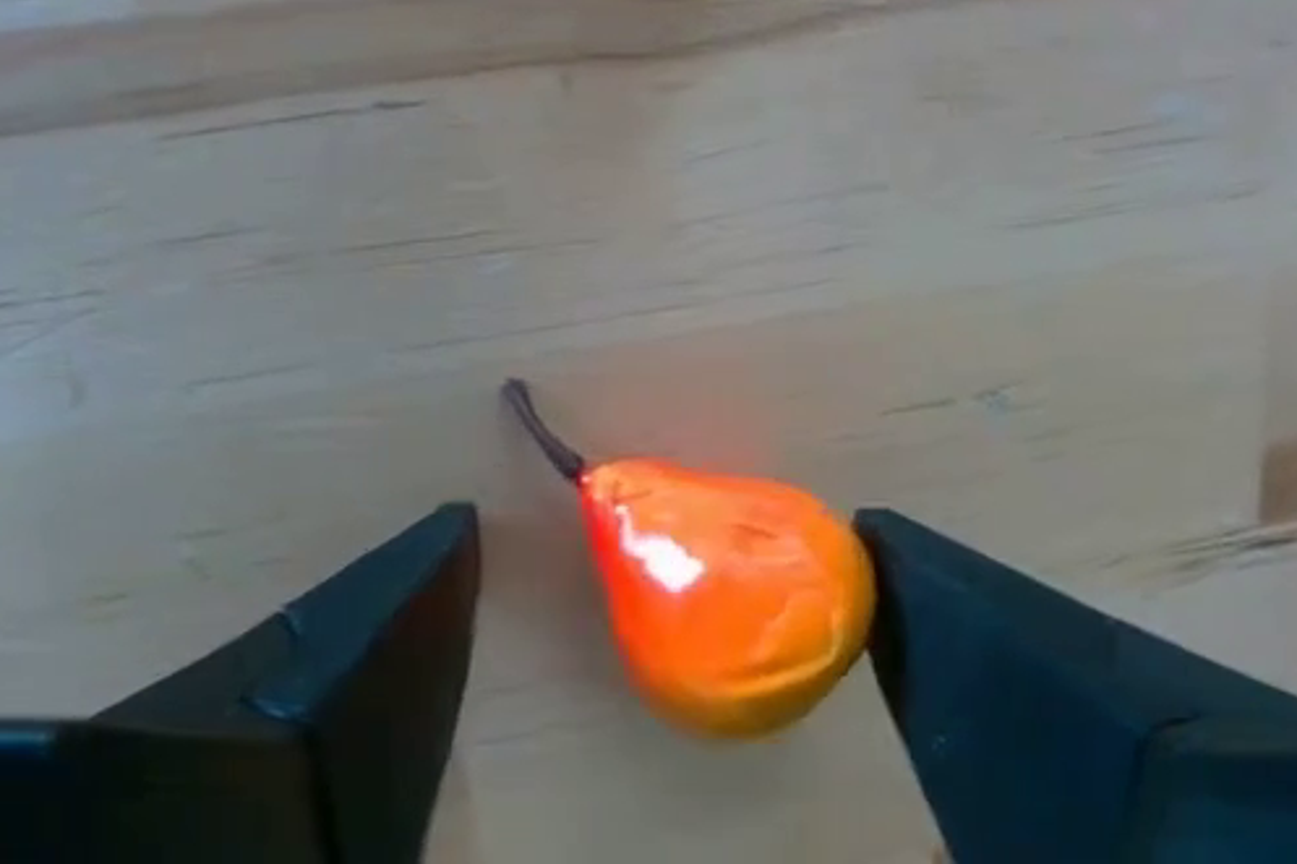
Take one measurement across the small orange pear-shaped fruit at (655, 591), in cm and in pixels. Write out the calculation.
Physical span: about 2.4 cm
Opposite edges: (626, 668), (702, 471)
Apparent span = sqrt((702 - 626)^2 + (668 - 471)^2) = 211 px
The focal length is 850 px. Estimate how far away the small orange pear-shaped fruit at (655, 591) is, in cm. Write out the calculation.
Depth = focal length * physical span / apparent span = 850 * 2.4 / 211 = 9.7 cm
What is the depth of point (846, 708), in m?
0.128
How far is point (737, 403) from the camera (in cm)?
11.4
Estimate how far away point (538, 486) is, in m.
0.112
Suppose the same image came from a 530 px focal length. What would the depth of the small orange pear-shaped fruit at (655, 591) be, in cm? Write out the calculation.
Depth = focal length * physical span / apparent span = 530 * 2.4 / 211 = 6.0 cm
